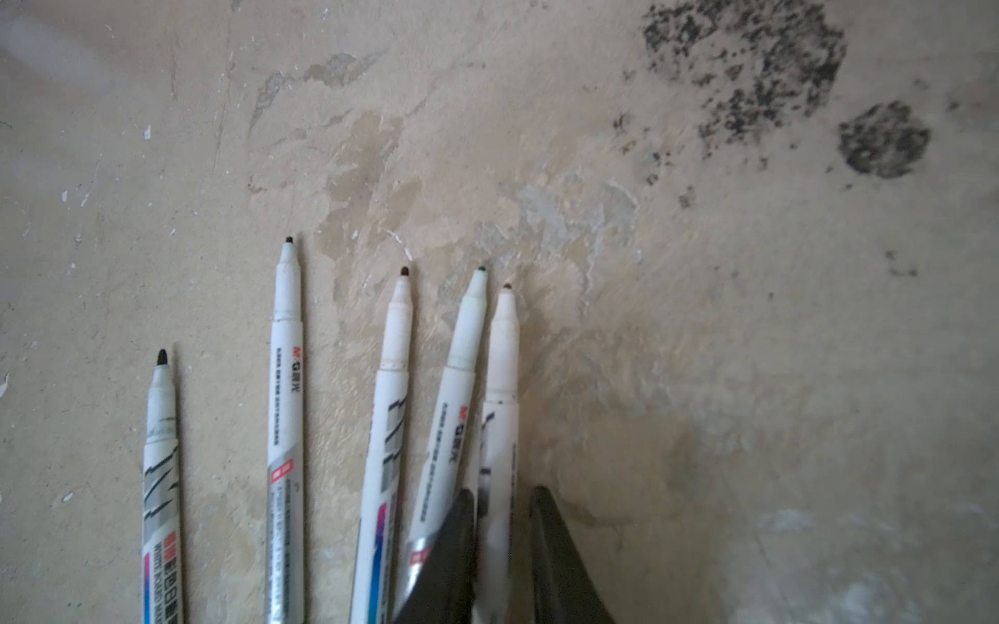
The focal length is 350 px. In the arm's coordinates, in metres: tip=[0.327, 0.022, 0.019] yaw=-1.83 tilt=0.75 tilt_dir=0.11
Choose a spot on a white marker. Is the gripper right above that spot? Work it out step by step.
White marker: pixel (376, 531)
Spot straight below the gripper: (494, 510)
Gap right in the picture ≈ -0.036 m
Gap up in the picture ≈ -0.008 m
Picture right, in the arm's axes = (cos(yaw), sin(yaw)) = (cos(-1.83), sin(-1.83)) = (-0.256, -0.967)
Picture up, in the arm's axes = (-sin(yaw), cos(yaw)) = (0.967, -0.256)
Move = gap right × picture right + gap up × picture up = -0.036 × (-0.256, -0.967) + (-0.008) × (0.967, -0.256) = (0.001, 0.037) m
Goal = tip + move = (0.327, 0.022) + (0.001, 0.037) = (0.328, 0.059) m
Length of the move = √(0.001² + 0.037²) = 0.037 m
Lined up (within 0.02 m)? 0.037 ≥ 0.02, so no
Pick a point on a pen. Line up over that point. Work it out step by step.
Pen: pixel (161, 488)
Spot straight below the gripper: (494, 510)
Gap right in the picture ≈ -0.135 m
Gap up in the picture ≈ -0.004 m
Picture right, in the arm's axes = (cos(yaw), sin(yaw)) = (cos(-1.83), sin(-1.83)) = (-0.256, -0.967)
Picture up, in the arm's axes = (-sin(yaw), cos(yaw)) = (0.967, -0.256)
Move = gap right × picture right + gap up × picture up = -0.135 × (-0.256, -0.967) + (-0.004) × (0.967, -0.256) = (0.031, 0.132) m
Goal = tip + move = (0.327, 0.022) + (0.031, 0.132) = (0.358, 0.154) m
Length of the move = √(0.031² + 0.132²) = 0.136 m
Already lined up (within 0.02 m)? 0.136 ≥ 0.02, so no
